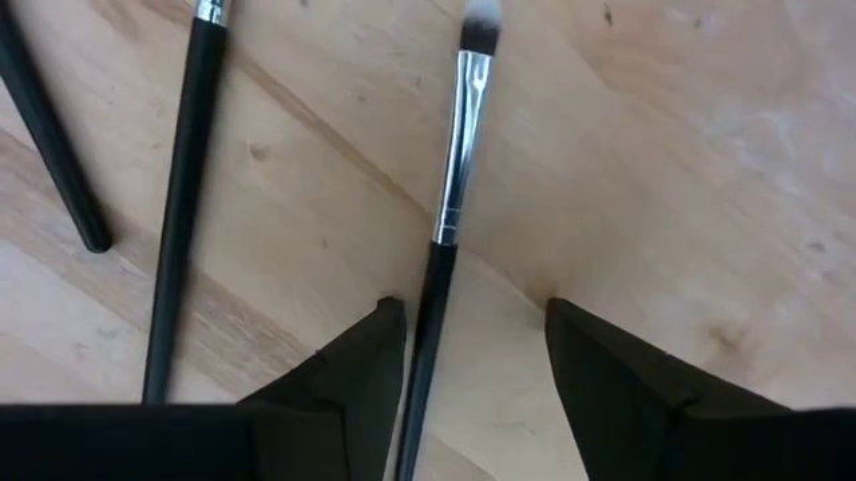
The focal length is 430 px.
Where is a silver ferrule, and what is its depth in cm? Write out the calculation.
Position in the image: (474, 62)
Opposite edges: (449, 244), (475, 52)
Size in pixels = √((475 − 449)² + (244 − 52)²) = 194 px
Physical size ≈ 3.9 cm
Depth = focal length × physical size ÷ size in pixels = 430 × 3.9 ÷ 194 = 8.6 cm
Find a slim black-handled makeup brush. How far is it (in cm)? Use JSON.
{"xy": [432, 306], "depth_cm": 9.8}
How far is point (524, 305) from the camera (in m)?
0.100
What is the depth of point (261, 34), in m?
0.079
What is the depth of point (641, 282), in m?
0.100
